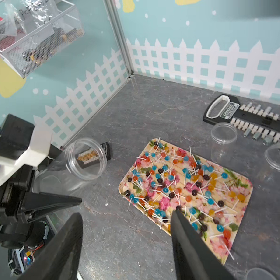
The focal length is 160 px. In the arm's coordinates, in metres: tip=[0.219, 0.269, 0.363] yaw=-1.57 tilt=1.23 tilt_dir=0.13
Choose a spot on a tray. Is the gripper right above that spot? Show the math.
Tray: pixel (244, 191)
Spot straight below the gripper: (177, 272)
Gap right in the picture: about 0.190 m
Gap up in the picture: about 0.142 m
Picture right, in the arm's axes = (cos(yaw), sin(yaw)) = (cos(-1.57), sin(-1.57)) = (0.001, -1.000)
Picture up, in the arm's axes = (-sin(yaw), cos(yaw)) = (1.000, 0.001)
Move = gap right * picture right + gap up * picture up = 0.190 * (0.001, -1.000) + 0.142 * (1.000, 0.001) = (0.142, -0.190) m
Target = tip + move = (0.219, 0.269) + (0.142, -0.190) = (0.361, 0.079) m
Length of the move = sqrt(0.142^2 + (-0.190)^2) = 0.237 m
Lined up (within 0.02 m)? 0.237 >= 0.02, so no
